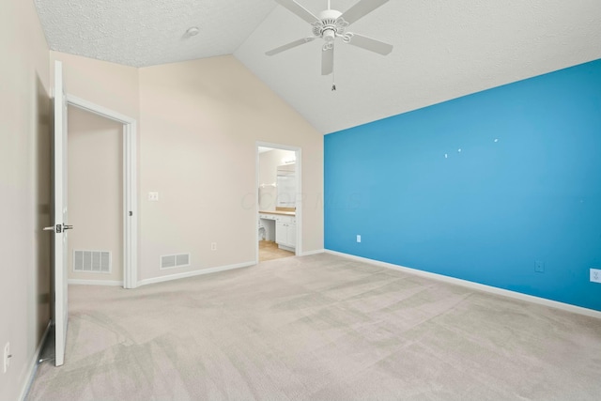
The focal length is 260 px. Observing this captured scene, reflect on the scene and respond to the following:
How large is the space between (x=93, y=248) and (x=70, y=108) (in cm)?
179

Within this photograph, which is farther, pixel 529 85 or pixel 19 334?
pixel 529 85

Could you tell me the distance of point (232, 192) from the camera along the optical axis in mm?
4219

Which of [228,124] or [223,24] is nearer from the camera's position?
[223,24]

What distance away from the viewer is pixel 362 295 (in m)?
3.10

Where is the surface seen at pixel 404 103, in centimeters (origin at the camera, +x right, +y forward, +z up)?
(156, 389, 145)

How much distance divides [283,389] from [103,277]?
10.0ft

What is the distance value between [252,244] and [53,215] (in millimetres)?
2591

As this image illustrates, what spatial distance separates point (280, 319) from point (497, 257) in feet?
8.96

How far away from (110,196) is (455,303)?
4.44 metres

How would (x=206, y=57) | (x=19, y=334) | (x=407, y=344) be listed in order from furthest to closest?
1. (x=206, y=57)
2. (x=407, y=344)
3. (x=19, y=334)

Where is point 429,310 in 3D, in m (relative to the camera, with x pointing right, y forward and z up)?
(1.34, 2.69, -1.14)

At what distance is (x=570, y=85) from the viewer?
2.69 metres

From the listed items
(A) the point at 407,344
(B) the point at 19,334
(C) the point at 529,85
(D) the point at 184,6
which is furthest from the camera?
(C) the point at 529,85

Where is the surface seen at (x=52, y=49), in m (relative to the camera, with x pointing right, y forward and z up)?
(-2.38, 2.49, 1.45)

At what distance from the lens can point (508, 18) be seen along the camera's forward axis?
7.79ft

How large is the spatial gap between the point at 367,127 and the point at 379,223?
1.74m

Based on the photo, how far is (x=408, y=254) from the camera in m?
4.11

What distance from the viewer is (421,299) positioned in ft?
9.82

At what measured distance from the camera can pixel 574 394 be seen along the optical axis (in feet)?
5.01

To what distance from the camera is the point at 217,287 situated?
10.9ft

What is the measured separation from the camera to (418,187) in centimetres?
397

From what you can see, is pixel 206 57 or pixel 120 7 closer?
pixel 120 7
